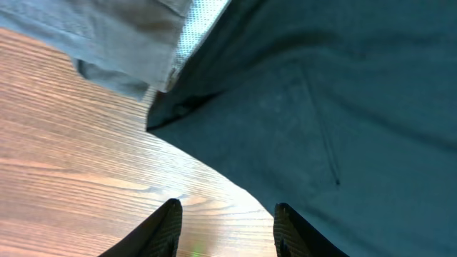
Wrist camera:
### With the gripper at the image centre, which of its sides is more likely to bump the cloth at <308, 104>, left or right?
right

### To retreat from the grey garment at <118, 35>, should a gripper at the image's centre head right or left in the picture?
right

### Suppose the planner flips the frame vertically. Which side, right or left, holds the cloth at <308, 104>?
right

